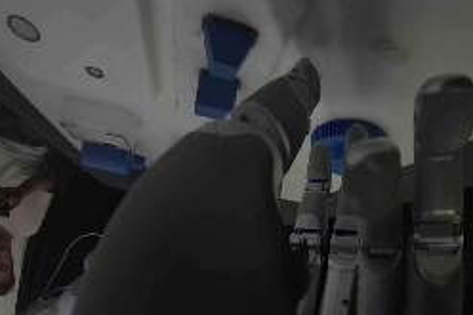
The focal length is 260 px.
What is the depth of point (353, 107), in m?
0.170
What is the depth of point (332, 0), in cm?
9.8
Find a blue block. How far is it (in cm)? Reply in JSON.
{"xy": [227, 44], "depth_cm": 10.6}
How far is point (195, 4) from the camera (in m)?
0.096
